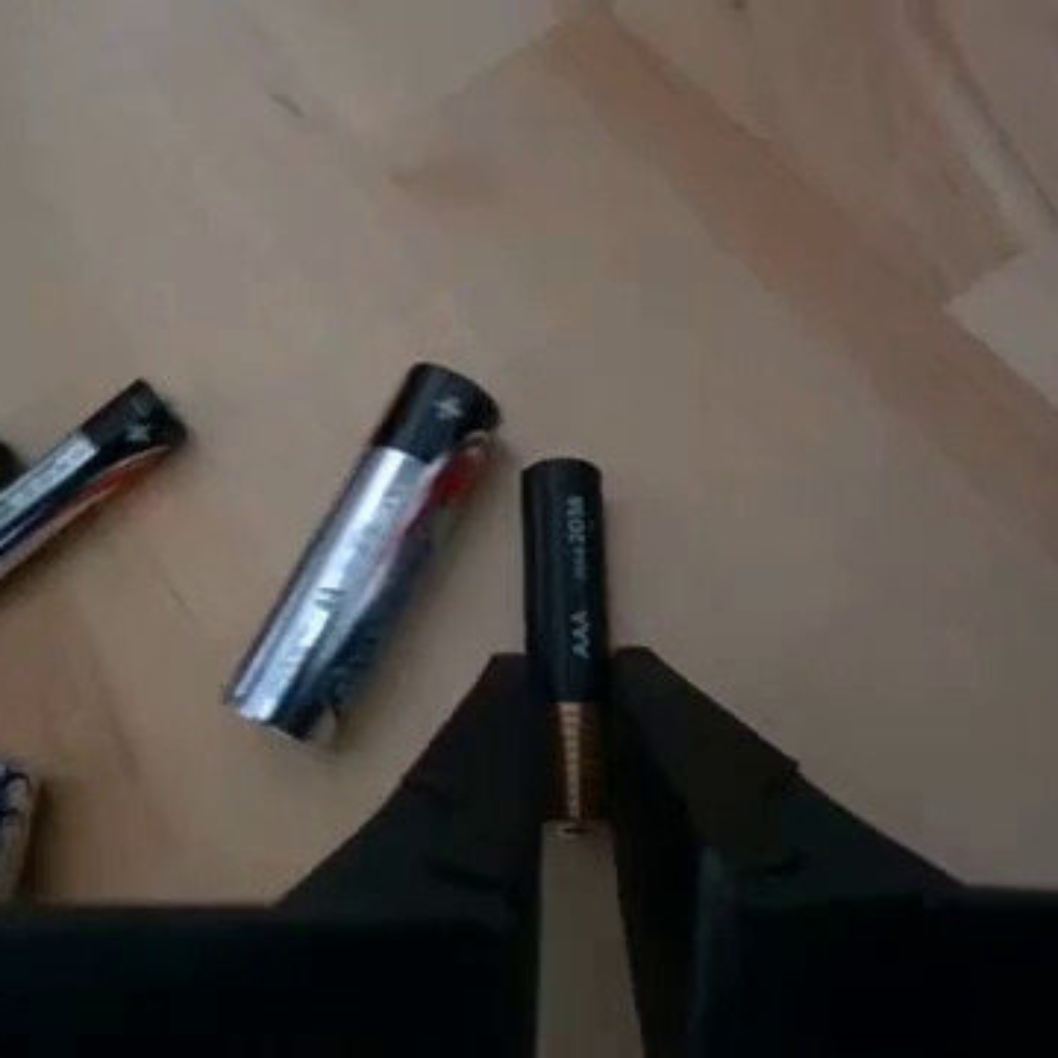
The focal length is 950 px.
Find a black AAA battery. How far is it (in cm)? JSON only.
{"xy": [568, 601], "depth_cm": 11.1}
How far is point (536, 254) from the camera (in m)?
0.138
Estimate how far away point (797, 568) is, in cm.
11.3
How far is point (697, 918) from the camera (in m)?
0.066
